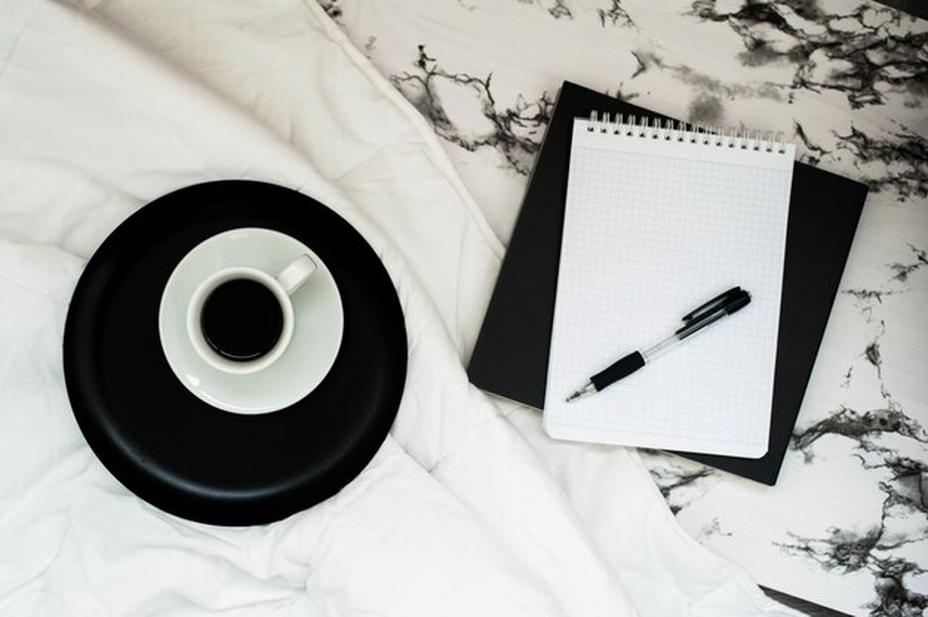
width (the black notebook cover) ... 9 inches.
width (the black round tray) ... 8 inches.
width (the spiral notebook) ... 6 inches.
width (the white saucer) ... 5 inches.
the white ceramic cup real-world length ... 3 inches.
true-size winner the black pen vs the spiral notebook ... The spiral notebook.
